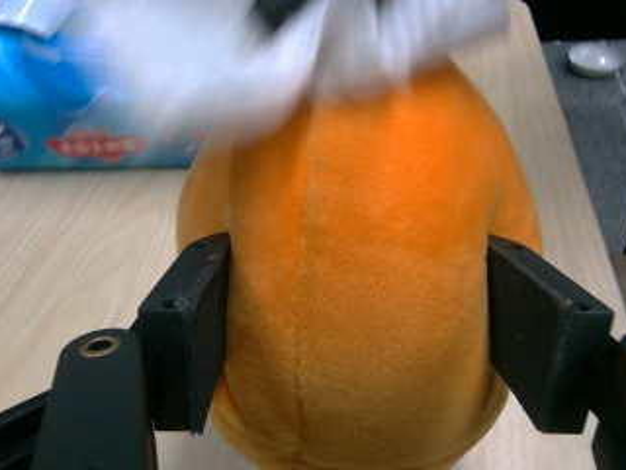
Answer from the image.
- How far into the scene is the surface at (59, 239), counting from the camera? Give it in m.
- 0.238 m or so.
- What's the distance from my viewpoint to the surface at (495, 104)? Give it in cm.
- Approximately 27.4 cm.
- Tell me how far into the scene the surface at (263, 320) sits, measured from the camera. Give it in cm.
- About 8.0 cm.
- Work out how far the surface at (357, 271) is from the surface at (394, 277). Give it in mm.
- I get 7 mm.
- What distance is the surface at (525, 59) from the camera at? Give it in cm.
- Estimated at 30.5 cm.
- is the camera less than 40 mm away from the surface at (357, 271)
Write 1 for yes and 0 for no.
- 0
